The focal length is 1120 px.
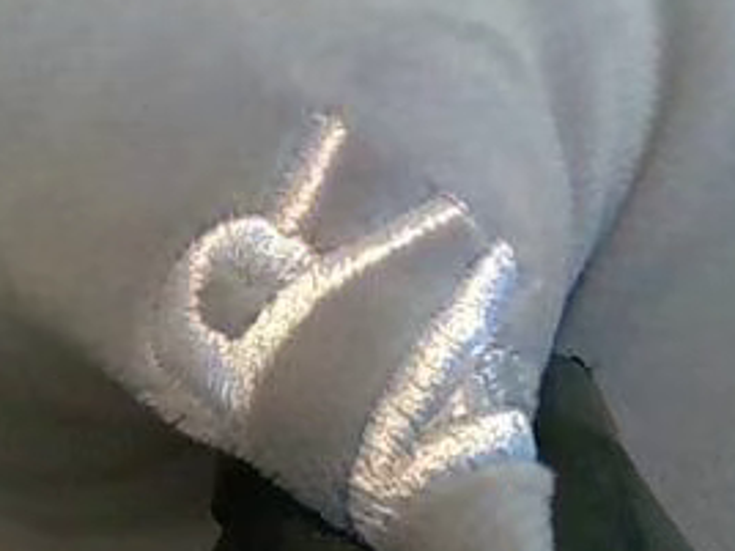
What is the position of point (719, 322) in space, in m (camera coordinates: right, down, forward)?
(0.034, 0.005, 0.109)

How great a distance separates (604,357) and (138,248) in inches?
1.99

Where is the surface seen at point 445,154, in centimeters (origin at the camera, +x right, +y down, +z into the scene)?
(0.5, -0.8, 7.7)

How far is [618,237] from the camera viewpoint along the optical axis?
0.11 metres

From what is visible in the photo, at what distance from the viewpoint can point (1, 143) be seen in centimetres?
9.8

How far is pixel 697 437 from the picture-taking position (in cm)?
10.4

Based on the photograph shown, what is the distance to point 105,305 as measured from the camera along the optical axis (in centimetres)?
7.9

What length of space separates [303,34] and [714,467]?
0.174ft

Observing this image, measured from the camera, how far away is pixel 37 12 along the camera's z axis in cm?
10.6

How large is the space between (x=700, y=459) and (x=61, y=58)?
0.07m

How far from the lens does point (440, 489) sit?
6.3 centimetres

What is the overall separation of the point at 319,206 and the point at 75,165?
2.5cm

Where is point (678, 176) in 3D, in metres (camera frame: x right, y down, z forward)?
(0.031, -0.010, 0.114)

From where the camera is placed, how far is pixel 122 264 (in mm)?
79

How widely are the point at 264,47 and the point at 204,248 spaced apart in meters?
0.02

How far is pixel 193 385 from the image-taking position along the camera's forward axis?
0.230 ft

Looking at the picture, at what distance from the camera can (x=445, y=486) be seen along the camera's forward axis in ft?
0.21
